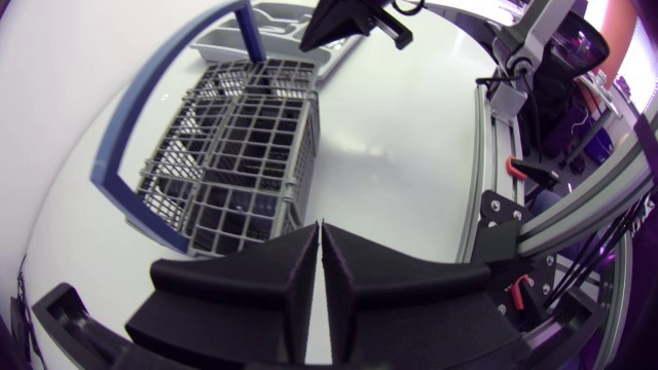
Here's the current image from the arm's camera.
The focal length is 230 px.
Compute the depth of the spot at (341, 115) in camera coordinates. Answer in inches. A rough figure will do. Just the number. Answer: 14
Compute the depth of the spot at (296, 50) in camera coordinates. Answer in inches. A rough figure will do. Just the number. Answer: 17
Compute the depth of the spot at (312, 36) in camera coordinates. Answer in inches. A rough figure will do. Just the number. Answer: 9
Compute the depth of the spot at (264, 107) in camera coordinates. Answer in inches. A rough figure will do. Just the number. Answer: 8
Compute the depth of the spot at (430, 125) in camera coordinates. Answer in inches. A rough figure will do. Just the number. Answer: 14
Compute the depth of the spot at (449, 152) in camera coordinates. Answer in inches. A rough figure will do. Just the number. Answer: 13
